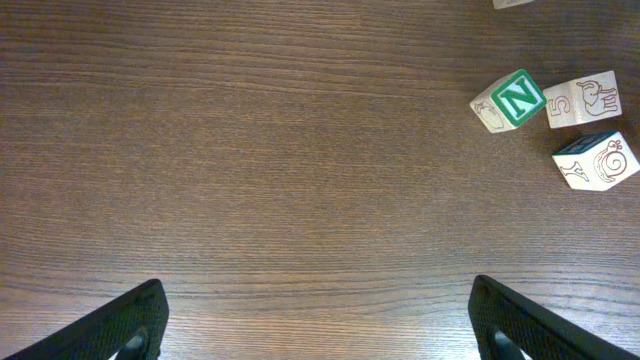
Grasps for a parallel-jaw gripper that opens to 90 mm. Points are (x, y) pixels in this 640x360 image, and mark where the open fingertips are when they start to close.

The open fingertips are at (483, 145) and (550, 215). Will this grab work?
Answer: No

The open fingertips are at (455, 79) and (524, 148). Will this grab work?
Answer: Yes

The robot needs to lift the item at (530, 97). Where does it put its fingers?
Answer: [[483, 77], [519, 129]]

